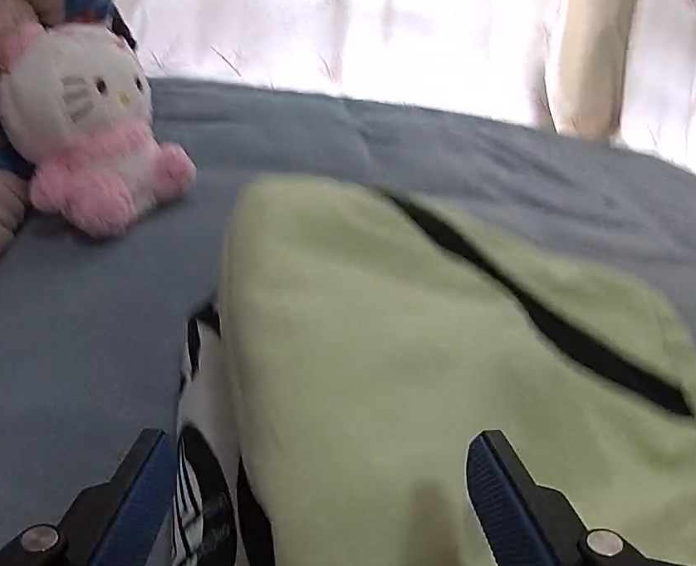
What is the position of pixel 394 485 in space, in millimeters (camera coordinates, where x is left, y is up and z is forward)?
(-17, -69, 164)

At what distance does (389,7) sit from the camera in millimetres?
874

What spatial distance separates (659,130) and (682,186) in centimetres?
26.7

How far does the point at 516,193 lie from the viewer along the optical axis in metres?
0.628

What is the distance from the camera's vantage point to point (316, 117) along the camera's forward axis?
74.3cm

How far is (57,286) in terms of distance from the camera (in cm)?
35.8

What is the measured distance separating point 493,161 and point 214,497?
63.5cm

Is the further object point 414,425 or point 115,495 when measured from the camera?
point 414,425

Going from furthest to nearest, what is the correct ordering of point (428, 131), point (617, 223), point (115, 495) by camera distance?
point (428, 131) → point (617, 223) → point (115, 495)

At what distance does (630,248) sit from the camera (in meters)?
0.560

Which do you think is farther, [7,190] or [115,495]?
[7,190]

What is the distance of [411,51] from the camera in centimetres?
92.6

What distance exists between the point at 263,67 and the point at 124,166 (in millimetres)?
556

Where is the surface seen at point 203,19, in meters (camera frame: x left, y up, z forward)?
(0.259, 0.494, 0.837)

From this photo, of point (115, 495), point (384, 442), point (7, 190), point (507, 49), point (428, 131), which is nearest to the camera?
point (115, 495)

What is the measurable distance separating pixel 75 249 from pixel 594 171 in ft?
2.510

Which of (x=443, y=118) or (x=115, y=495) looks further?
(x=443, y=118)

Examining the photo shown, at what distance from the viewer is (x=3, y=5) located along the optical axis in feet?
1.065

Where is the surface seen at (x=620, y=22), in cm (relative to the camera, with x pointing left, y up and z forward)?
(-55.5, 52.8, 82.9)

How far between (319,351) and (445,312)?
0.072m

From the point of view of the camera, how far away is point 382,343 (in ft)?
0.725

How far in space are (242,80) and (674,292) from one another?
80.2 centimetres

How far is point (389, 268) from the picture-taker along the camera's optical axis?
272mm
